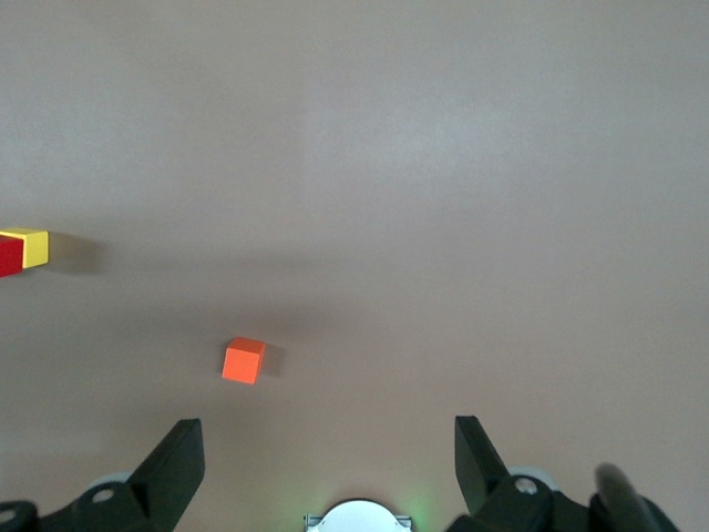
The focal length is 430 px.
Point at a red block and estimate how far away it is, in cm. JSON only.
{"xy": [11, 246], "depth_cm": 57.6}
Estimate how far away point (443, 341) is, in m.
0.69
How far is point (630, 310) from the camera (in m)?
0.68
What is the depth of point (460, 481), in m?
0.14
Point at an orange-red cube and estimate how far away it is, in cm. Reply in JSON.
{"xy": [245, 354], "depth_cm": 64.0}
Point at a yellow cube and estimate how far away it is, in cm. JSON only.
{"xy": [36, 255], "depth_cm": 62.4}
